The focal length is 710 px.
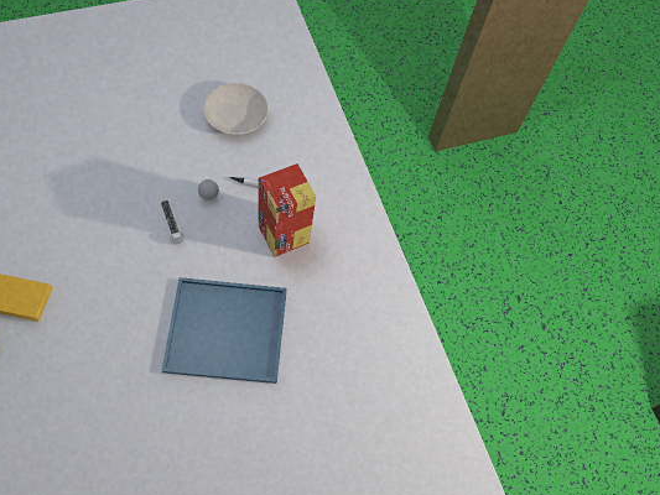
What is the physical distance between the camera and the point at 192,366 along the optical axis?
1.30 m

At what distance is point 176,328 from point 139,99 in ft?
1.81

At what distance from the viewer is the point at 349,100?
110.60 inches

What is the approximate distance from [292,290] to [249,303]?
8.9cm

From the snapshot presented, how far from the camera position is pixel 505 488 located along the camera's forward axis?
2184 millimetres

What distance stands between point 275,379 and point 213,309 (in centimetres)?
18.2

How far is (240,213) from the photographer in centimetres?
146.0

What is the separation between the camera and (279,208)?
1258 mm

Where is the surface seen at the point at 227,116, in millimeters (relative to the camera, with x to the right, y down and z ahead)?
(-228, -289, 1563)

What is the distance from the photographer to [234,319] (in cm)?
135.1

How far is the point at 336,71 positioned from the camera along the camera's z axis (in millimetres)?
2872

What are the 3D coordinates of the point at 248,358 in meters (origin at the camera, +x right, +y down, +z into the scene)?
(-0.152, 0.205, 1.319)

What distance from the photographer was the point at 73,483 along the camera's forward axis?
3.930 feet

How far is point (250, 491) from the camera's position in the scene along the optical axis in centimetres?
121.7

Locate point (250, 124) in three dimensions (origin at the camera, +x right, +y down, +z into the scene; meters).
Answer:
(-0.175, -0.272, 1.558)
